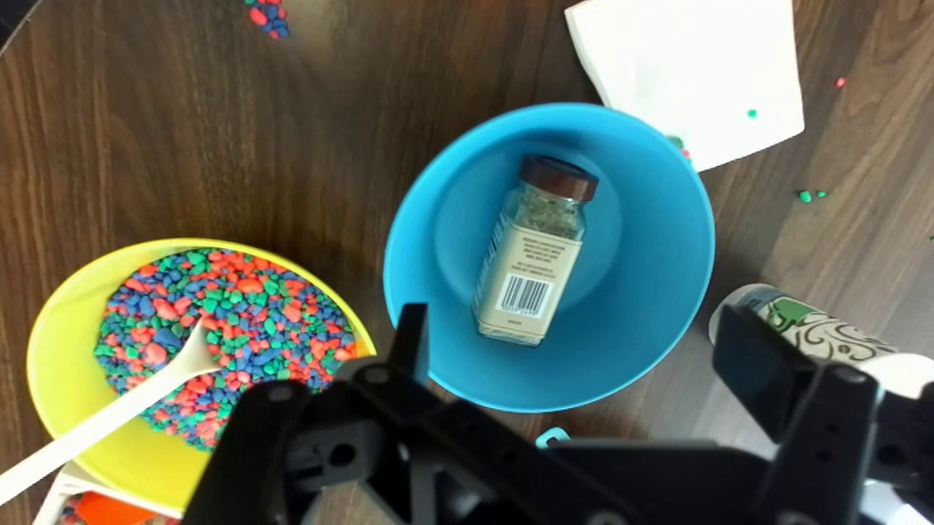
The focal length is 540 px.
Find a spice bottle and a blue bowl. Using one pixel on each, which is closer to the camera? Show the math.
Spice bottle: at (533, 270), depth ≈ 29.8 cm
Blue bowl: at (634, 292), depth ≈ 33.3 cm
Depths: 29.8 < 33.3
Closer to the camera: spice bottle
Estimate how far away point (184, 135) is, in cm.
29.4
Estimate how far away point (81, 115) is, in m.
0.284
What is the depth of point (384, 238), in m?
0.333
